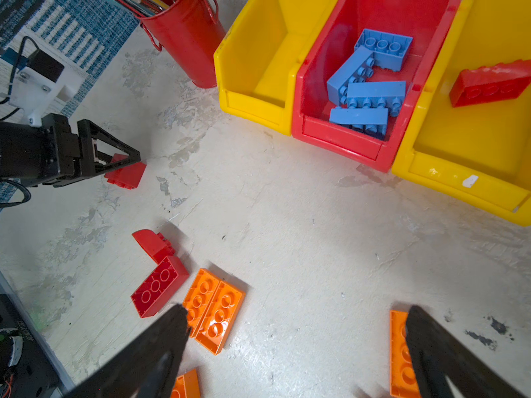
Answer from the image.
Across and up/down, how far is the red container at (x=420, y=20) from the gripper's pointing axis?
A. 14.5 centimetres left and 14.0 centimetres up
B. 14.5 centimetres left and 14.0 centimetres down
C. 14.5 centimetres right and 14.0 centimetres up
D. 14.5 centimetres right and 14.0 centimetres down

C. 14.5 centimetres right and 14.0 centimetres up

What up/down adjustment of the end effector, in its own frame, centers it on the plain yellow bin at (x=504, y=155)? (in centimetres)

1.9 centimetres up

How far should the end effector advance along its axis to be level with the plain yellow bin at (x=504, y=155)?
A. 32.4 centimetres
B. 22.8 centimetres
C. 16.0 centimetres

C. 16.0 centimetres

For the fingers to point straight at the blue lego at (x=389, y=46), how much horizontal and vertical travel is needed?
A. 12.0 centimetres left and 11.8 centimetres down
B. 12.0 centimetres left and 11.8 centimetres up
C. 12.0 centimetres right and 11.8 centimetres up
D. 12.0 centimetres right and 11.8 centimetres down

C. 12.0 centimetres right and 11.8 centimetres up

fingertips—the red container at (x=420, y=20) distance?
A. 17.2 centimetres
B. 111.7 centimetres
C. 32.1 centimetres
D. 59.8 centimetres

C. 32.1 centimetres

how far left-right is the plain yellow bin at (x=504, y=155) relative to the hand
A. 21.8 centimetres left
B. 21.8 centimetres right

B. 21.8 centimetres right

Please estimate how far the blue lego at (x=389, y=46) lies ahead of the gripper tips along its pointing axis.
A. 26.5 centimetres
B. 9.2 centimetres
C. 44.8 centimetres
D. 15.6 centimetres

A. 26.5 centimetres

